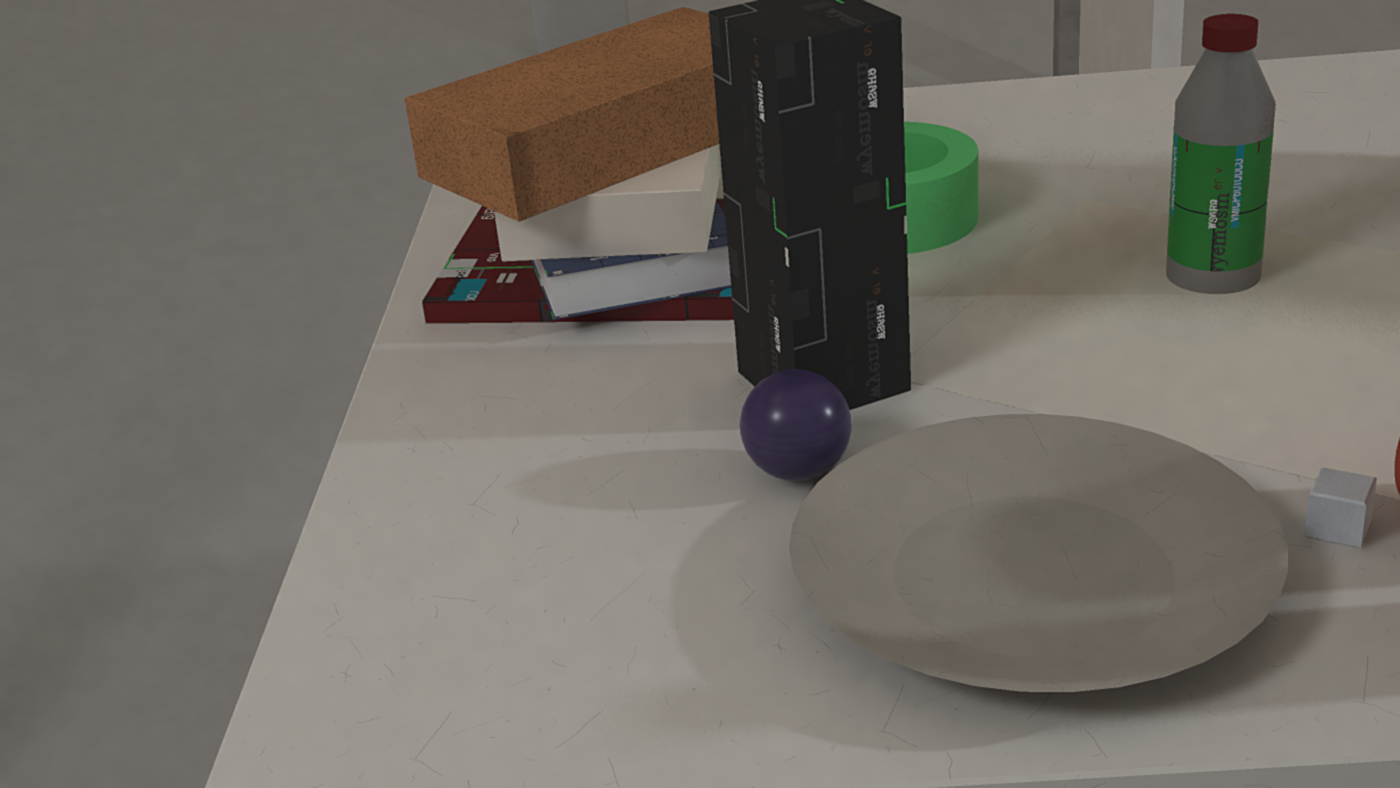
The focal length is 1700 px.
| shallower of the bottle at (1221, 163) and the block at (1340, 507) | The block |
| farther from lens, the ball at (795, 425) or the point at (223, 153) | The point at (223, 153) |
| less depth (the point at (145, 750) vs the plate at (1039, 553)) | The plate at (1039, 553) |
